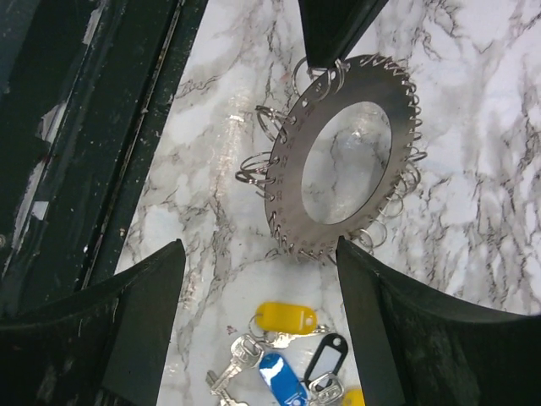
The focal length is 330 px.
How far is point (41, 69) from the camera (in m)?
0.301
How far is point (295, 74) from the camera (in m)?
0.290
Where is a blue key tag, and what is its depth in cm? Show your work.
Position in the image: (276, 372)
Edges: (270, 389), (294, 374)
Span in the image = sqrt((294 - 270)**2 + (389 - 374)**2) = 28 px
Real span ~ 2.1 cm
Depth = focal length * real span / span in the image = 330 * 2.1 / 28 = 24.8 cm
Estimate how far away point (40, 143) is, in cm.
29.2
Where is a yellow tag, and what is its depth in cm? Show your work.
Position in the image: (282, 317)
Edges: (256, 314), (316, 322)
Span in the image = sqrt((316 - 256)**2 + (322 - 314)**2) = 61 px
Real span ~ 4.7 cm
Depth = focal length * real span / span in the image = 330 * 4.7 / 61 = 25.4 cm
